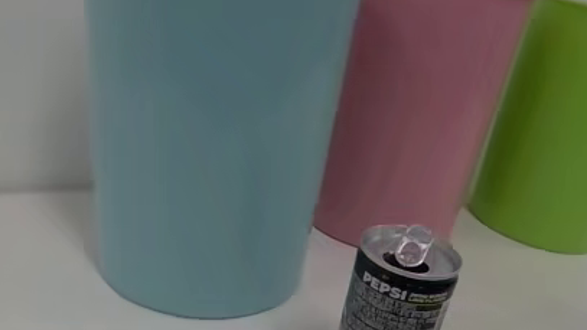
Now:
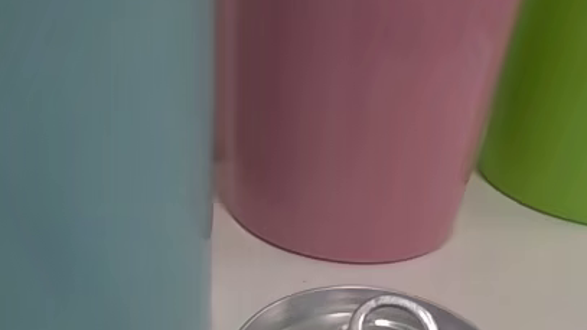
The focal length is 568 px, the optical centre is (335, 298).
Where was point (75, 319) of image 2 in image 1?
[263, 245]
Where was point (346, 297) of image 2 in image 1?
[400, 228]
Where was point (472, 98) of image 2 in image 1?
[465, 159]
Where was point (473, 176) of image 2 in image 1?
[468, 212]
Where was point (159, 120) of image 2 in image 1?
[316, 156]
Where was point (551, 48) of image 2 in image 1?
[521, 132]
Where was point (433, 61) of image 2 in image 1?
[444, 137]
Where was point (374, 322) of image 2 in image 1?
[411, 235]
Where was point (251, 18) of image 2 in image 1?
[344, 104]
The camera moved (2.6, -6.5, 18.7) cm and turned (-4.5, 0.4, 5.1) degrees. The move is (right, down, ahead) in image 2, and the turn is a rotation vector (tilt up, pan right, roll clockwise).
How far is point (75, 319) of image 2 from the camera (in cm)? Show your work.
Same point in image 1: (263, 245)
Lens distortion: small
Corrected for the turn = (263, 245) rotated by (4.5, -0.4, -5.1) degrees = (252, 206)
Shift in x = 252 - 75 = 177 px
Pixels from centre = 252 - 335 = -83 px
Depth = (focal length * move right - pixels from centre * move ahead) / shift = (568 * 2.6 - (-83) * 18.7) / 177 = (1476.8 - (-1552.1)) / 177 = 3028.9 / 177 = 17.1 cm
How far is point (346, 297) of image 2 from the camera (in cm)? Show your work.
Same point in image 1: (400, 228)
Lens distortion: small
Corrected for the turn = (400, 228) rotated by (4.5, -0.4, -5.1) degrees = (388, 177)
Shift in y = 177 - 297 = -120 px
Pixels from centre = 177 - 298 = -121 px
Depth = (focal length * move down - pixels from centre * move ahead) / shift = (568 * (-6.5) - (-121) * 18.7) / (-120) = (-3692 - (-2262.7)) / (-120) = -1429.3 / (-120) = 11.9 cm
